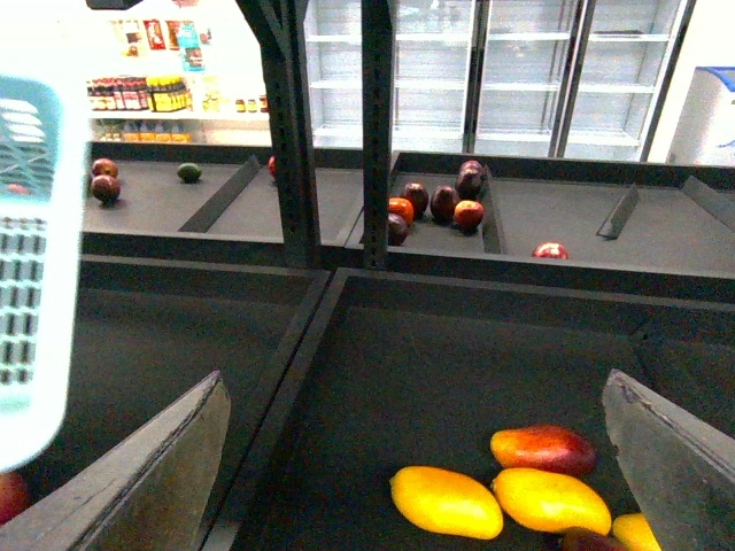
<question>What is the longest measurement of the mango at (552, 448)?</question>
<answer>Along its longest axis, the mango at (552, 448) measures 0.122 meters.</answer>
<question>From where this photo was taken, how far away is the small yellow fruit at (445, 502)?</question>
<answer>The small yellow fruit at (445, 502) lies at roughly 0.481 meters from the camera.</answer>
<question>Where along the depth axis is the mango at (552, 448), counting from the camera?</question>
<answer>Along the camera's viewing axis, the mango at (552, 448) is 0.533 meters out.</answer>
